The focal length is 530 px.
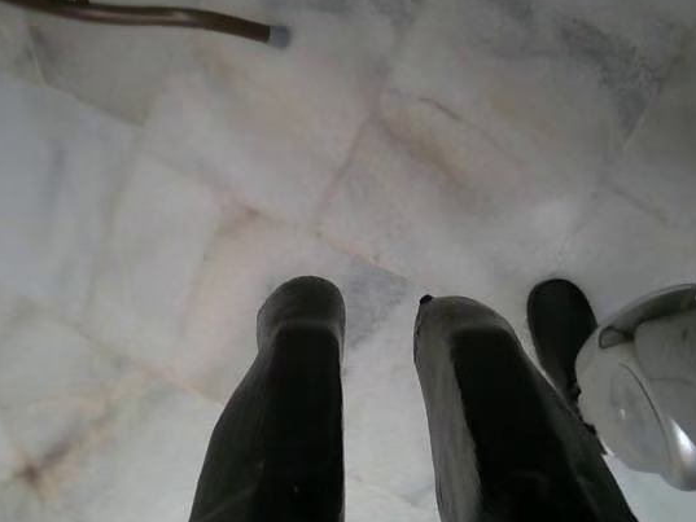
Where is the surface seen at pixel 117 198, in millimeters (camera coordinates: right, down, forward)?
(-307, -82, 688)

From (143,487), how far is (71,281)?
0.953 ft

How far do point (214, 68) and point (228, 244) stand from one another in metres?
0.22

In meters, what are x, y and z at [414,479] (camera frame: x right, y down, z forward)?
(0.078, 0.259, 0.625)

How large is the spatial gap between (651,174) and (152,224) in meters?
0.60

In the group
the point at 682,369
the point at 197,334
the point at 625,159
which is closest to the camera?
the point at 682,369

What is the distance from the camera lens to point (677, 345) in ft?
0.81

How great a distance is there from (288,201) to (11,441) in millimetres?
522

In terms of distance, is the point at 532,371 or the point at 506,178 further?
the point at 506,178

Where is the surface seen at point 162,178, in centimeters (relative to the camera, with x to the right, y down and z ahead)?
(-24.1, -10.7, 67.3)

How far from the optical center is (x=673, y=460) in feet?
0.85

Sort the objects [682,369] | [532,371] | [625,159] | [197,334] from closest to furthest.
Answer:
1. [532,371]
2. [682,369]
3. [625,159]
4. [197,334]

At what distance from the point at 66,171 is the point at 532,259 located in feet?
2.04

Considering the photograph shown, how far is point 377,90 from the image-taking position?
24.53 inches

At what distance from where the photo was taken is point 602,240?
0.59 m

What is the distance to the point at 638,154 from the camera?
0.58 meters

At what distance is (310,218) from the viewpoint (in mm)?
642

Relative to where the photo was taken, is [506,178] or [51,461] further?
[51,461]

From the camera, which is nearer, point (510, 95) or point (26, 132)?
point (510, 95)

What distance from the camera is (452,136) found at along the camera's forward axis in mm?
612

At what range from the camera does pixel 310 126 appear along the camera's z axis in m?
0.64

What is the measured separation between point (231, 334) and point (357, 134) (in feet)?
0.96

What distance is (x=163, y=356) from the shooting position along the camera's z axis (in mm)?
676
